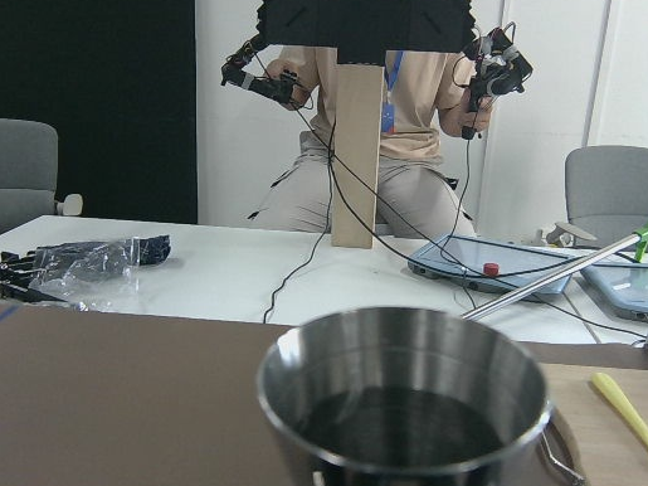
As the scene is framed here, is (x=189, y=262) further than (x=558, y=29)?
No

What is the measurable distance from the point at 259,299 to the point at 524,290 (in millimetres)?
458

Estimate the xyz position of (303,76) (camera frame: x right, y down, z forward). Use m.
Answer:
(-0.061, -0.506, 1.762)

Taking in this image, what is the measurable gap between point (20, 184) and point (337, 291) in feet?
5.197

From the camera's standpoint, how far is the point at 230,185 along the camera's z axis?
8.644 feet

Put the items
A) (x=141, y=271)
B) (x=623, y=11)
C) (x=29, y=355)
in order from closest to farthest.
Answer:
(x=29, y=355) → (x=141, y=271) → (x=623, y=11)

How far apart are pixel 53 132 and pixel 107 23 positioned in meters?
0.541

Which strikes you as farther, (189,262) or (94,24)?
(94,24)

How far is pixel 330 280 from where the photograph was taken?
44.43 inches

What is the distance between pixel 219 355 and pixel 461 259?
25.85 inches

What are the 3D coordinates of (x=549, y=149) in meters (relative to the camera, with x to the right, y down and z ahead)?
(0.982, -0.409, 2.515)

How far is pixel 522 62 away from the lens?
120.5 cm

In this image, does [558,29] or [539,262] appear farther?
[558,29]

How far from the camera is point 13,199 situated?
6.978 ft

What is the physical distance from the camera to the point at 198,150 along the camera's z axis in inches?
101.76

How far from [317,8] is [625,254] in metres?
0.836

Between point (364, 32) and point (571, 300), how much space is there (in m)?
0.657

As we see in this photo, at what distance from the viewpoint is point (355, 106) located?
4.007ft

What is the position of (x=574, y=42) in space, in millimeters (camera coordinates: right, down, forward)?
(1035, -830, 2366)

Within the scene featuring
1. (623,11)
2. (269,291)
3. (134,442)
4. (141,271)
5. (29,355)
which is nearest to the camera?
(134,442)

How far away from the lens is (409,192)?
1.592 m

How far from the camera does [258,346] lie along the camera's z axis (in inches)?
26.06

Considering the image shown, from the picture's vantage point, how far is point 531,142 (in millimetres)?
2513
